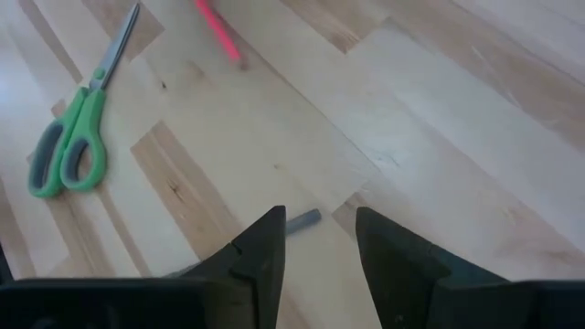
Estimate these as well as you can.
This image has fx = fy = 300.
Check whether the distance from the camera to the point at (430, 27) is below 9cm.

Nope.

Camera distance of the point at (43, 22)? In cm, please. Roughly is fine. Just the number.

32

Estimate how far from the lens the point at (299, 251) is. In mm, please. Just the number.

195

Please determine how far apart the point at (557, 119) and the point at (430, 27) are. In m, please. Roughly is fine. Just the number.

0.10

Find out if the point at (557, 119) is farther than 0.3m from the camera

Nope.

